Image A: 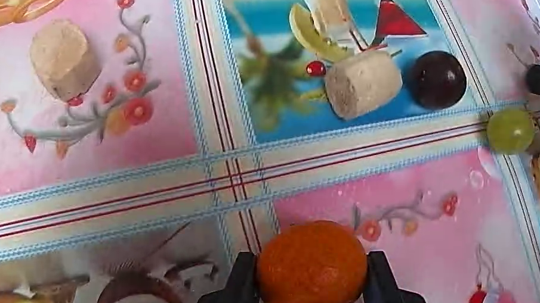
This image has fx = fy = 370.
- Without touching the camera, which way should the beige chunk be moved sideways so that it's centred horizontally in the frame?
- left
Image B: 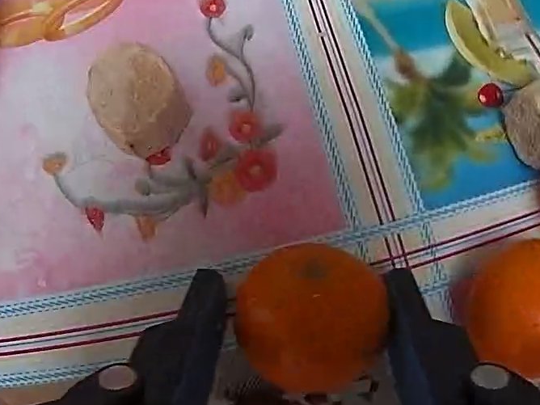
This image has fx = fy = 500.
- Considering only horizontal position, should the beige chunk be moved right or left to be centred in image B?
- right
